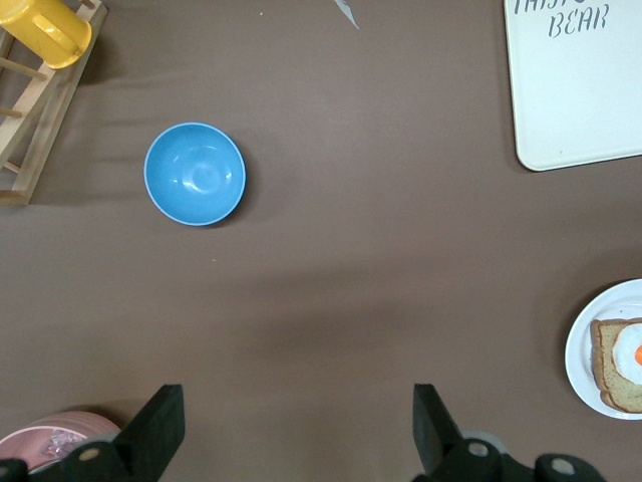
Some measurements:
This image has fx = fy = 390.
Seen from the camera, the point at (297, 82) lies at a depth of 54.3 centimeters.
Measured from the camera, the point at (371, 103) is 54.7 centimeters away.
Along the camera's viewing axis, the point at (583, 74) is 54.1 centimeters out.
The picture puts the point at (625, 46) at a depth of 53.4 centimeters.
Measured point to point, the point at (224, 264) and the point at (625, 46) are 64.3 centimeters apart.
